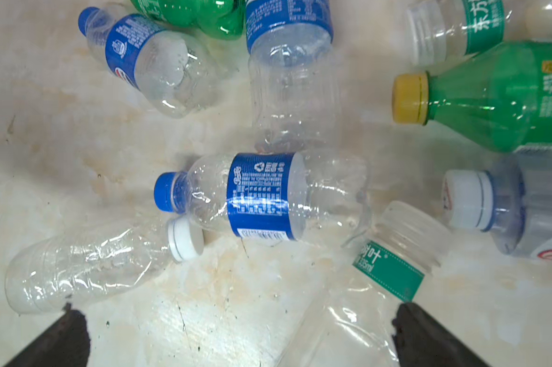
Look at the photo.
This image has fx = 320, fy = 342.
Operator: If the image gets a direction arrow showing which way the yellow cap at pixel [412, 84] must move to reach the gripper, does it point left or right?
Robot: left
Operator: Imagine wiping the image blank with a sideways stroke beginning at the left border. Does the yellow cap at pixel [412, 84] vanish ahead of the centre point?
Robot: no
